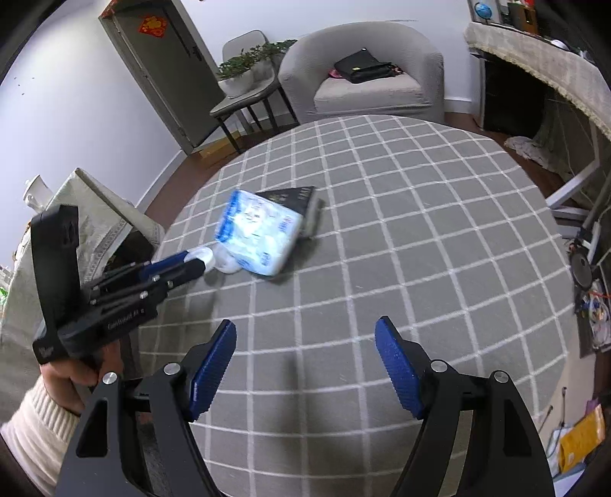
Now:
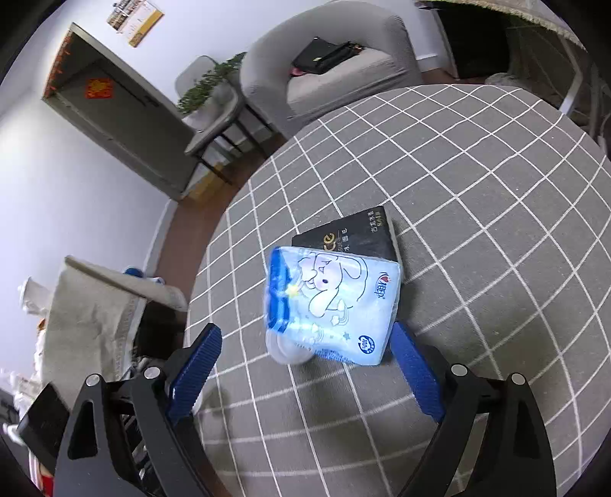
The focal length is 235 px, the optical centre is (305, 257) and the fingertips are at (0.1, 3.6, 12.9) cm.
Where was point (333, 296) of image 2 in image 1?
[258, 227]
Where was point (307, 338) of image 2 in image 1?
[235, 250]
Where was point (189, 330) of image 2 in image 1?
[163, 247]
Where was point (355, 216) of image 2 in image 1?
[295, 188]
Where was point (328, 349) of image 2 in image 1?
[244, 260]
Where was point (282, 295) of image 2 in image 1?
[231, 219]
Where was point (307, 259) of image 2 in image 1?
[251, 200]
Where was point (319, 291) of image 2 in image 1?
[252, 221]
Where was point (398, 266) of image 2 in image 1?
[301, 217]
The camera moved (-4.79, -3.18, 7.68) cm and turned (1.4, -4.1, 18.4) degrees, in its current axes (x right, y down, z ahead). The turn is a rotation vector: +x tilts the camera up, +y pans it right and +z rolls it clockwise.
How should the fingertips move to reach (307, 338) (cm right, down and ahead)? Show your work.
Match in image 1: (235, 250)
Lens distortion: small
Corrected for the turn = (235, 250) rotated by (-1.4, 4.1, -18.4) degrees = (255, 275)
Parallax in y = 275 − 338 = -63 px
Pixels from centre = 275 − 257 = 18 px
Depth = (focal length × move down − pixels from centre × move ahead) ÷ parallax = (235 × (-3.18) − 18 × 7.68) ÷ (-63) = (-747.3 − 138.24) ÷ (-63) = -885.54 ÷ (-63) = 14.1 cm
Right of the camera ≈ 0.1 cm
Down from the camera ≈ 5.0 cm
Offset = (right, down, depth) − fingertips = (0.1, 5.0, 14.1) − (0.1, 3.6, 12.9) = (0.0, 1.4, 1.2) cm
Is that point where the fingertips would close? maybe
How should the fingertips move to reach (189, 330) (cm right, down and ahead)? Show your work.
Match in image 1: (163, 247)
Lens distortion: too large to triangulate
Depth by eye ≈ 23.5 cm
Right of the camera ≈ -13.1 cm
Down from the camera ≈ 8.2 cm
Offset = (right, down, depth) − fingertips = (-13.1, 8.2, 23.5) − (0.1, 3.6, 12.9) = (-13.2, 4.6, 10.6) cm
Is that point where the fingertips would close? no
